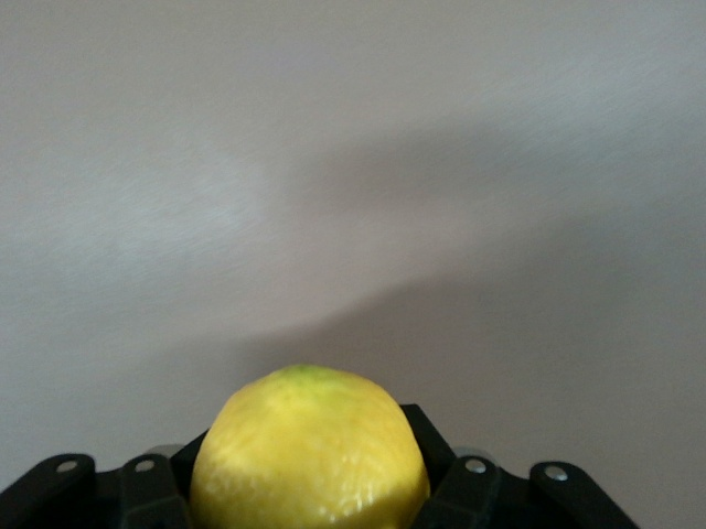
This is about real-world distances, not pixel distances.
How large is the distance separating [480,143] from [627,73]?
70 mm

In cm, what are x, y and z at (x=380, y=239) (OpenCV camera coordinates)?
(1.1, -1.3, 19.3)

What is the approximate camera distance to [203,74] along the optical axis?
17.8 cm

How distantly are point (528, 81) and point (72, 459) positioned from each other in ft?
0.69

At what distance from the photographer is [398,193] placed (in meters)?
0.19

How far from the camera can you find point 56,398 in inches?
7.90

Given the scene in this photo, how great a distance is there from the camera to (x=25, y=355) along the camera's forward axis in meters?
0.20

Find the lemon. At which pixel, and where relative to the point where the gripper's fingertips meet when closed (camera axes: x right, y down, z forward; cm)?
(310,449), offset (0.0, -2.2, -7.0)

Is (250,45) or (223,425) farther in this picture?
(250,45)

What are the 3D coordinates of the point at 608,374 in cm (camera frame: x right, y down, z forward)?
(12.3, 5.1, 20.7)

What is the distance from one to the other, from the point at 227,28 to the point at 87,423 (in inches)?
7.56

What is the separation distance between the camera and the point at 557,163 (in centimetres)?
18.9

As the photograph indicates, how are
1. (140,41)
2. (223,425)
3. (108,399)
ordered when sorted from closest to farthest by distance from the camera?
(223,425) < (140,41) < (108,399)

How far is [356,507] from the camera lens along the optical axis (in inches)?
3.56

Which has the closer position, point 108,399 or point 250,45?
point 250,45

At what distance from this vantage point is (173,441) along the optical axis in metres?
0.21

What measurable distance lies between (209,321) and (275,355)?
3.4 centimetres

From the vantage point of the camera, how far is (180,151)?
18.4 centimetres
